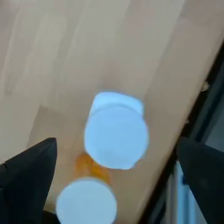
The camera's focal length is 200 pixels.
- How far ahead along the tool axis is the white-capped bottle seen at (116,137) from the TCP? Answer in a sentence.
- The approach depth from the fingertips to the white-capped bottle seen at (116,137) is about 1.4 centimetres.
